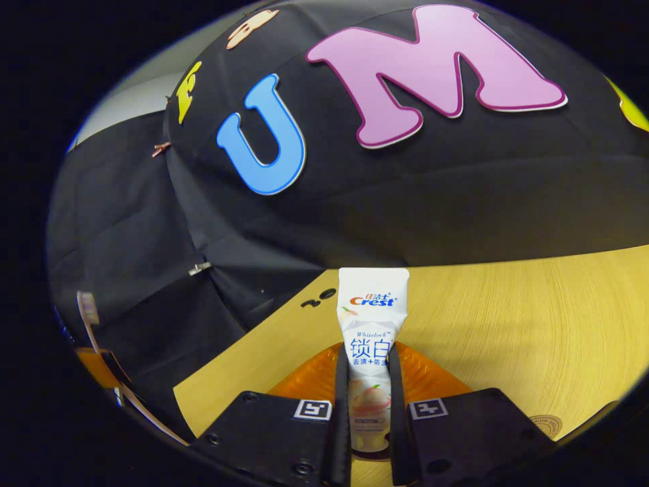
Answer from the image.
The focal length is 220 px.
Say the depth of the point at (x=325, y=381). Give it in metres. It's roughly 0.086m from the lens.
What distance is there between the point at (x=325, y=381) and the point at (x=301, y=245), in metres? roughly 0.554m
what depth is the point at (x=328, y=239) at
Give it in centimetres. Roughly 55.7cm.
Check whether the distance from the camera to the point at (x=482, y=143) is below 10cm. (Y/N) N
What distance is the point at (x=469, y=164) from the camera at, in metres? The point at (x=469, y=164) sits about 0.262m away.
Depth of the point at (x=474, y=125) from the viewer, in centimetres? About 21.8cm.
